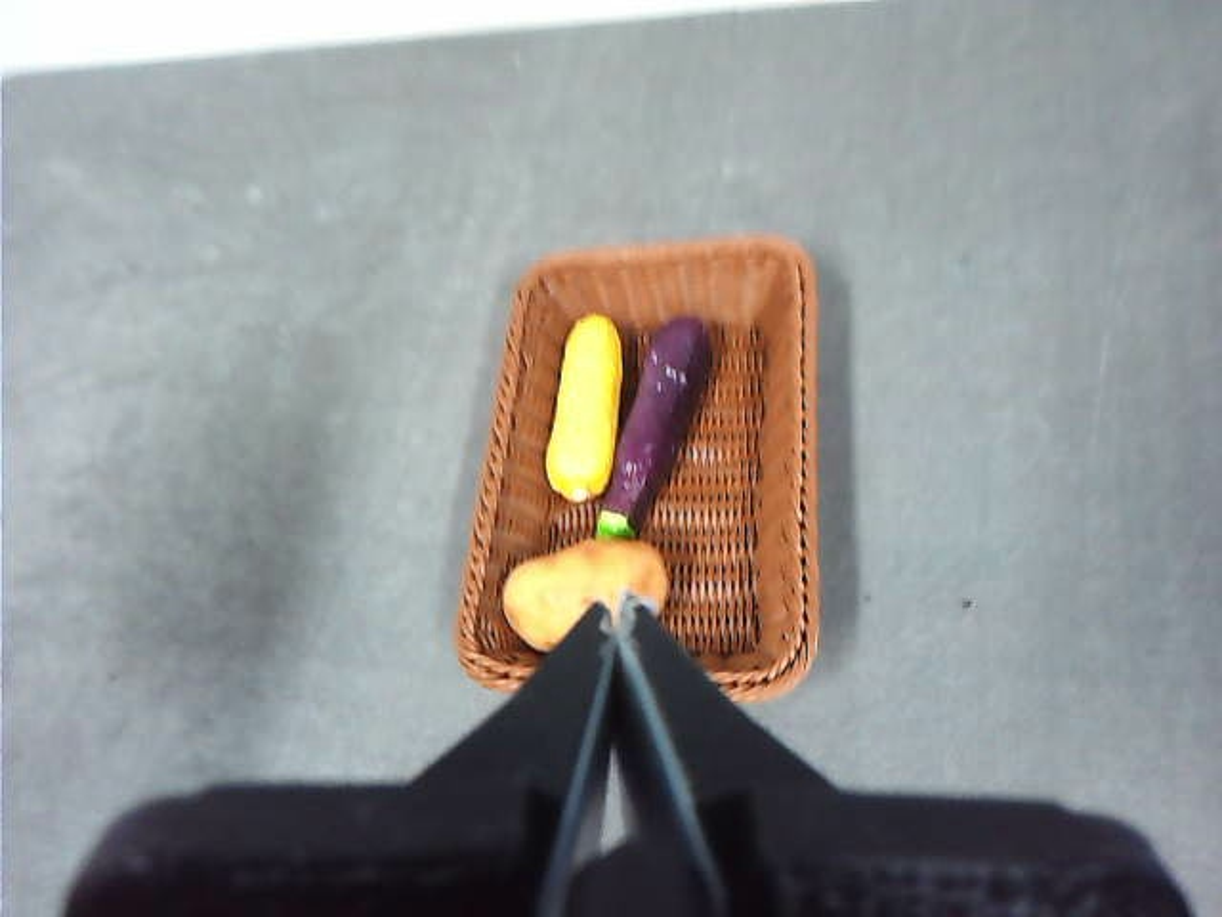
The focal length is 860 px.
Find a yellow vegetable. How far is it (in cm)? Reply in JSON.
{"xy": [592, 371], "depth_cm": 53.8}
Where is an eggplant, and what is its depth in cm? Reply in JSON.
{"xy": [680, 348], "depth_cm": 52.8}
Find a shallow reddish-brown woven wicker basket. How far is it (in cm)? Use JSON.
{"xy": [732, 524], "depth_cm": 51.9}
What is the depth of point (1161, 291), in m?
0.544
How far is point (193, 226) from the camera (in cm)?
74.1
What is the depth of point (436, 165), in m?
0.721
